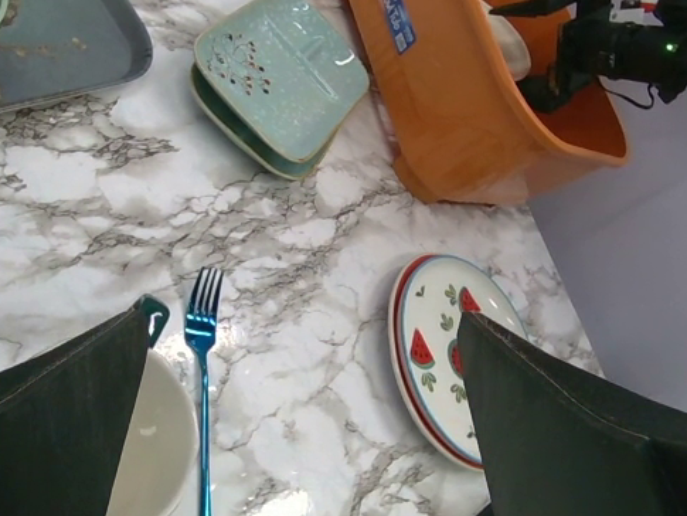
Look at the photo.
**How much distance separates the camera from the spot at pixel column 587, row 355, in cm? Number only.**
77.5

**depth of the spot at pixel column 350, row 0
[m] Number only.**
0.654

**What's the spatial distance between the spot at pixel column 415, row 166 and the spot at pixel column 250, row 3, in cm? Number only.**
23.5

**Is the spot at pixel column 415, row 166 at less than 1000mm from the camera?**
Yes

